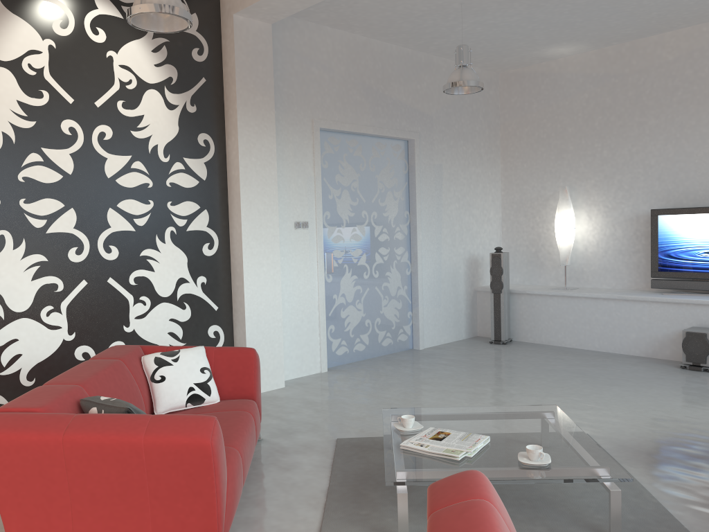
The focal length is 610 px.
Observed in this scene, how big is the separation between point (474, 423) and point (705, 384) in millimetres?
2995

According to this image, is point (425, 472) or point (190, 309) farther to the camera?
point (190, 309)

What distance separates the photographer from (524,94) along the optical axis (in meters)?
8.05

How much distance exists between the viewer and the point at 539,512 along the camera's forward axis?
302 centimetres

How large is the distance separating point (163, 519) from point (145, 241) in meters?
2.93

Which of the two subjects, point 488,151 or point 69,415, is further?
point 488,151

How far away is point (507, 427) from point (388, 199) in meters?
3.96

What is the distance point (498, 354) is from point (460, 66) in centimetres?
314

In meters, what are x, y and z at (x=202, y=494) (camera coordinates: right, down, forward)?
(-0.60, 0.91, 2.44)

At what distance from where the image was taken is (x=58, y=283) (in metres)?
4.51

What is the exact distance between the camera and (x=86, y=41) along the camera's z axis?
4.61 m

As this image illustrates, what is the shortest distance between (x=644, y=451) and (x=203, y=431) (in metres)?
2.81

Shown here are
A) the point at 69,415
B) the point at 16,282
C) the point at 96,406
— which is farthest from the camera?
the point at 16,282

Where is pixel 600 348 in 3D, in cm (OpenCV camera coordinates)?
(276, 92, 688)

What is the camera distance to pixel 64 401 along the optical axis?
271 centimetres

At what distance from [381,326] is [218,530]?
4610 millimetres

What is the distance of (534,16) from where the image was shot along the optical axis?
20.0 ft

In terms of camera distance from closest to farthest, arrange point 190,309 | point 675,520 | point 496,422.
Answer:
point 675,520 → point 496,422 → point 190,309

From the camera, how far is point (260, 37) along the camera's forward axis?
17.8ft

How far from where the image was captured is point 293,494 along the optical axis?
3.34m

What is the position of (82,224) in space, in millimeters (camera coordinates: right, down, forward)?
(-2048, -310, 4616)

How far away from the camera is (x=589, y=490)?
326cm

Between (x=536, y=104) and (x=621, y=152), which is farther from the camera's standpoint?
(x=536, y=104)
